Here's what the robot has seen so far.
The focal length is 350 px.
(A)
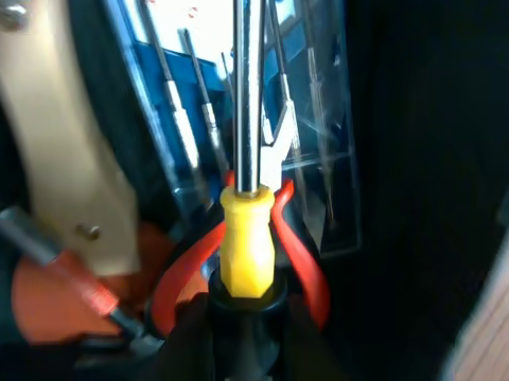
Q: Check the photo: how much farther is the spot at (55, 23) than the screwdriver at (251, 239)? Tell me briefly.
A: I'd say 2.5 cm.
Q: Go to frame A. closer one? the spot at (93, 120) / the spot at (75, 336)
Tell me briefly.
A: Closer: the spot at (93, 120)
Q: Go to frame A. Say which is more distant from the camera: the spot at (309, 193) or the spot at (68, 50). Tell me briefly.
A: The spot at (309, 193).
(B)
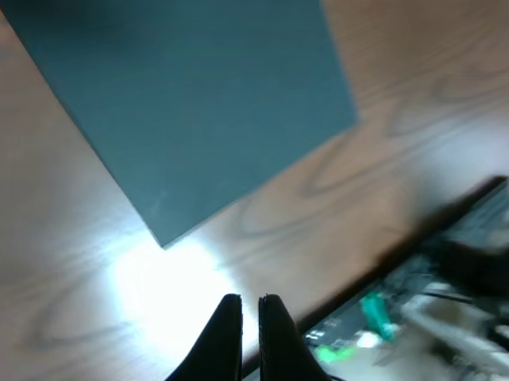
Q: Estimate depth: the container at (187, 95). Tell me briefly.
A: The camera is 23.4 cm from the container at (187, 95).
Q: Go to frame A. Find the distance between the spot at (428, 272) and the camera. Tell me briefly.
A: Roughly 10.7 cm from the viewpoint.
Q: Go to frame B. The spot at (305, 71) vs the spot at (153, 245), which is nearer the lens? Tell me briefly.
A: The spot at (305, 71), I think.
